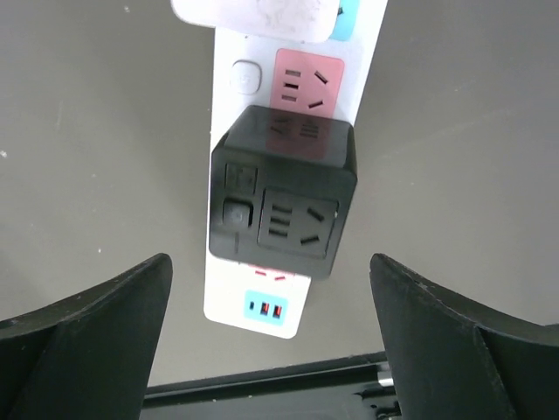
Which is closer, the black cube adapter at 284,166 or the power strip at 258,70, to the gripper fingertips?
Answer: The nearer one: the black cube adapter.
